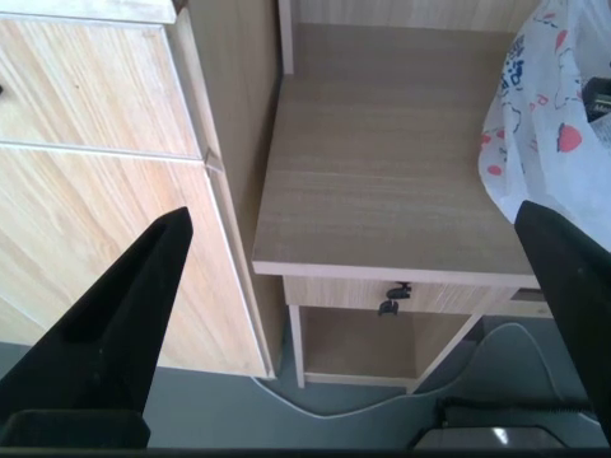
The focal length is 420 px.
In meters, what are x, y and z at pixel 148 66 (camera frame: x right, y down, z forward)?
(-0.115, -0.118, 0.314)

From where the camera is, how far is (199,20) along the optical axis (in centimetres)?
31.9

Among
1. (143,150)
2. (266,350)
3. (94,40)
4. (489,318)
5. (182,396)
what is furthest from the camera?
(489,318)

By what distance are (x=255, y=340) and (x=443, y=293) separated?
387 millimetres

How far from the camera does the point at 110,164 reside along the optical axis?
412 mm

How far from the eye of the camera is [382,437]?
0.997 m

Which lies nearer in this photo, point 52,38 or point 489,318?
point 52,38

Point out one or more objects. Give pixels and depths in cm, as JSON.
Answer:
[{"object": "drawers", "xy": [33, 115], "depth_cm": 37.0}]

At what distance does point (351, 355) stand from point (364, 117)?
604mm

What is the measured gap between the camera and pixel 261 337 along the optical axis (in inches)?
31.30

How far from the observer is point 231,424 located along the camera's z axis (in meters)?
1.014

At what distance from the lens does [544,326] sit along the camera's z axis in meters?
1.159

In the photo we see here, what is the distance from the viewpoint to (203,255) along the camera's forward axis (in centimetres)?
53.7

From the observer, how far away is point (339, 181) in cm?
52.3

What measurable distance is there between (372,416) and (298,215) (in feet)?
2.386

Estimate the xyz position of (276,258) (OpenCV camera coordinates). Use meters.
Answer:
(-0.032, 0.033, 0.461)

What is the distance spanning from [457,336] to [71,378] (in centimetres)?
70.8

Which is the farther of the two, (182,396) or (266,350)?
(182,396)
